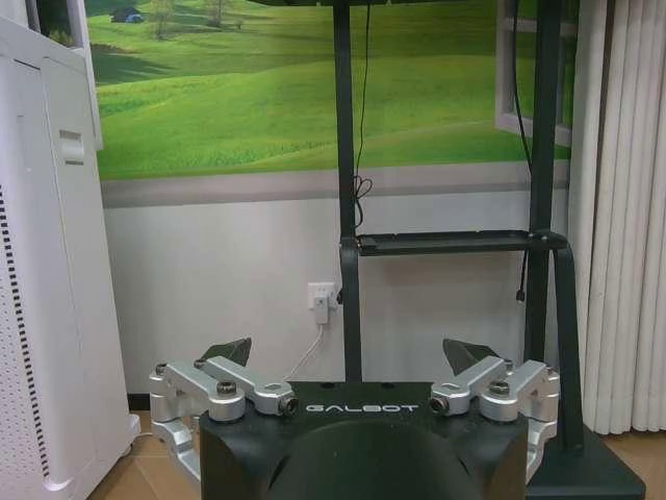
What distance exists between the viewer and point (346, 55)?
40.27 inches

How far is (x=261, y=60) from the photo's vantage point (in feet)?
3.847

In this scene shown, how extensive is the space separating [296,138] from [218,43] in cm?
34.9

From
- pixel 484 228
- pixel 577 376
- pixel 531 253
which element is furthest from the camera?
pixel 484 228

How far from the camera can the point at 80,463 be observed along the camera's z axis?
0.906m

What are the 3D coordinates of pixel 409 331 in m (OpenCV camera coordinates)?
(0.257, 0.249, 1.289)

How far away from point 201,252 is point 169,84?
1.668 ft

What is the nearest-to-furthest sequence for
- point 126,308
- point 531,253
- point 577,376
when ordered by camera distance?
point 577,376, point 531,253, point 126,308

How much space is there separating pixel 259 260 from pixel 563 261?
0.837 meters

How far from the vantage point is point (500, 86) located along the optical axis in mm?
1148

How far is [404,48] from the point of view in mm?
1144

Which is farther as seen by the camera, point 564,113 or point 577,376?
point 564,113

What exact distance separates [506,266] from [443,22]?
0.724 meters

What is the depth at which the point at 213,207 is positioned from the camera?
4.122 ft

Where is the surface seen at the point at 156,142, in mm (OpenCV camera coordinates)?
(-520, -336, 1231)

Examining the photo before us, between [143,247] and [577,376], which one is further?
[143,247]

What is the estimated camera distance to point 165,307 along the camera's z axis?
1.326 m

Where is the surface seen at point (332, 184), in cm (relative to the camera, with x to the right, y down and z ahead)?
(1.3, -20.3, 121.9)

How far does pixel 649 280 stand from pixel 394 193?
71.4 cm

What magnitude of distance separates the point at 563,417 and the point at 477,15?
1075 millimetres

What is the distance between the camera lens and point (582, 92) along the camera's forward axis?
3.425 feet

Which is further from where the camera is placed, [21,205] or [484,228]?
[484,228]

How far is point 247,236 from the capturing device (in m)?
1.267
